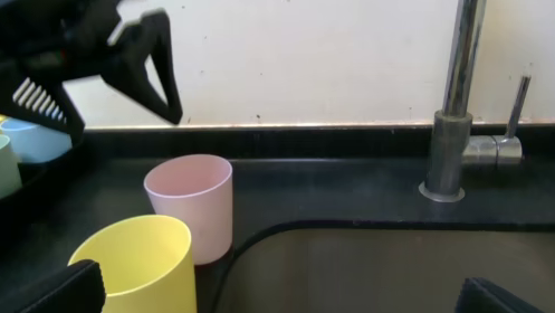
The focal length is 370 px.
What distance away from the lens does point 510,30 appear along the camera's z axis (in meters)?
0.430

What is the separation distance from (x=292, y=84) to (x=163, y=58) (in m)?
0.244

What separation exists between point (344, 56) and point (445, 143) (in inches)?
6.59

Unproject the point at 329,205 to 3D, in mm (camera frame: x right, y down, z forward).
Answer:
(58, 54, 402)

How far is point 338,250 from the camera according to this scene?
1.138 ft

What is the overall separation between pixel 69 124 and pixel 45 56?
102mm

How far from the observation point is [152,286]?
211 mm

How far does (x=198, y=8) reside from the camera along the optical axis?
0.455 m

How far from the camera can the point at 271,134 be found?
493 mm

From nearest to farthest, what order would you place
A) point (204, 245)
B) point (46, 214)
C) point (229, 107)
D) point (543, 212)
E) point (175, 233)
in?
point (175, 233)
point (204, 245)
point (543, 212)
point (46, 214)
point (229, 107)

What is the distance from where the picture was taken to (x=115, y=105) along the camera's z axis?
521 mm

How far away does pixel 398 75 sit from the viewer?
18.29 inches

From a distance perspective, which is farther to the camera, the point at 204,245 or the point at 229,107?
the point at 229,107

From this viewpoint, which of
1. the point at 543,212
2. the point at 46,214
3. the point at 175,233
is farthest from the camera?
the point at 46,214

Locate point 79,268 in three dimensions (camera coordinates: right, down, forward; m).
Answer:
(-0.049, 0.028, 0.090)

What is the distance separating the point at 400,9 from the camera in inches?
16.98

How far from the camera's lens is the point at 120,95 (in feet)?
1.681

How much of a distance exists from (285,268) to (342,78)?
25.9cm

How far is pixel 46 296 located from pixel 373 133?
0.439m

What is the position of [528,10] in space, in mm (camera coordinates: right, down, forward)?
(291, -169, 420)

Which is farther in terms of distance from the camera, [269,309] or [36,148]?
[36,148]

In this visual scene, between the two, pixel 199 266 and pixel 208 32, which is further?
pixel 208 32

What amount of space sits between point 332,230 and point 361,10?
26.1 cm
